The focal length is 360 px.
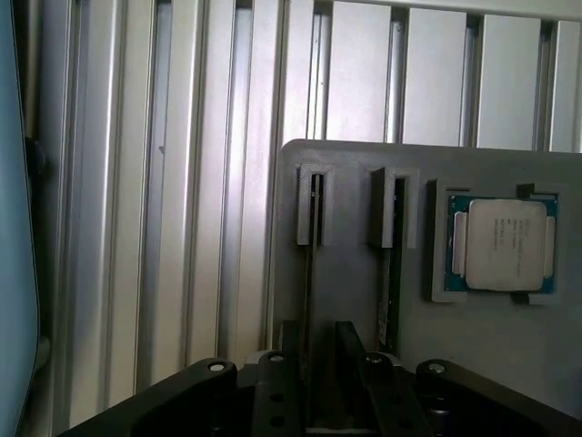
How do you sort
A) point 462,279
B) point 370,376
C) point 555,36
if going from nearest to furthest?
point 370,376 → point 462,279 → point 555,36

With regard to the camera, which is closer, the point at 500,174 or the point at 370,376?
the point at 370,376

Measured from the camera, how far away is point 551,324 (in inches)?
7.08

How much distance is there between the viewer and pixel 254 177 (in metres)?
0.182

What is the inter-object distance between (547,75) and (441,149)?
7.7 centimetres

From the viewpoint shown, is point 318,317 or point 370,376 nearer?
point 370,376

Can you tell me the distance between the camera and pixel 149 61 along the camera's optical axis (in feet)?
0.587

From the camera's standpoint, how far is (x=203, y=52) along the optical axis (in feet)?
0.593

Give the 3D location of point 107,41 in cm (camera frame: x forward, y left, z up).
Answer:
(17.7, 9.1, 9.0)

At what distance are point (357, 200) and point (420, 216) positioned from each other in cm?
3.2

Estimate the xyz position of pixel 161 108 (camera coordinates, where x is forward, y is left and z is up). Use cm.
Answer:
(18.1, 6.5, 5.8)

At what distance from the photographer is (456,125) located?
18.4cm

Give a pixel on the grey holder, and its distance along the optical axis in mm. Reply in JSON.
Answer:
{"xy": [346, 228], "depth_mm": 175}

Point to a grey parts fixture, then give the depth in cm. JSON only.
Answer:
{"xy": [350, 274], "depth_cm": 17.5}

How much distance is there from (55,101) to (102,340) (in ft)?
0.398

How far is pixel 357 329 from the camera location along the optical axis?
0.175 m

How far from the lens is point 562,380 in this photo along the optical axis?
7.11 inches

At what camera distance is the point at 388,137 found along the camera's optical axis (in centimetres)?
18.4

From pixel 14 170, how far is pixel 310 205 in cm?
12.1

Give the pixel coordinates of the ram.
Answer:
[309, 256]
